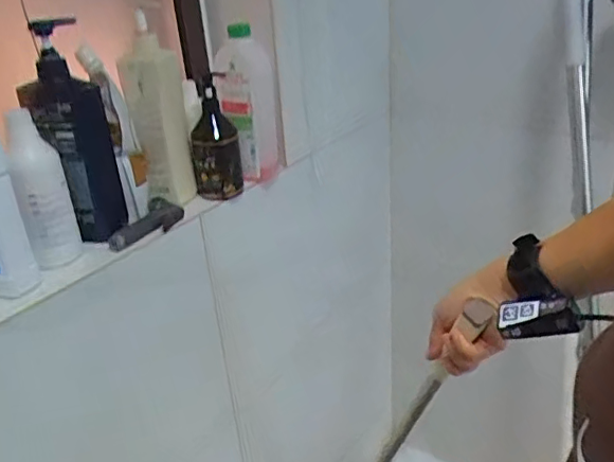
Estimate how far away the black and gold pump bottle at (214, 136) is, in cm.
95.6
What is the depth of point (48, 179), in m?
0.723
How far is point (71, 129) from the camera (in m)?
0.752
